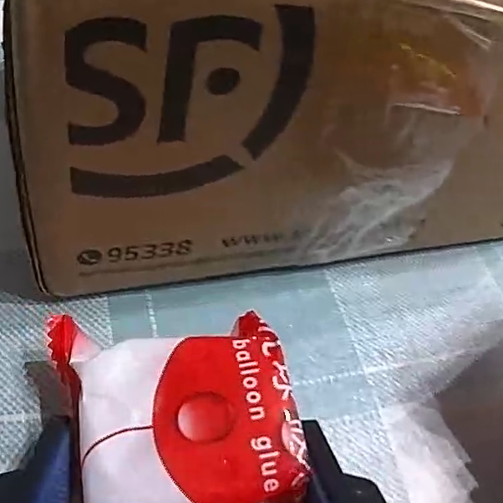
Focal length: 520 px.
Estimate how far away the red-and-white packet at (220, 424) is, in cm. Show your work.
Physical size ≈ 5.2 cm
Edge pixels: (78, 447), (297, 413)
Size in the image = √((297 − 78)² + (447 − 413)²) = 222 px
Depth = focal length × physical size ÷ size in the image = 520 × 5.2 ÷ 222 = 12.2 cm
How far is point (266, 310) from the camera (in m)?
0.170
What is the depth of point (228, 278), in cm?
17.6
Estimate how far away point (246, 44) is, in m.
0.098
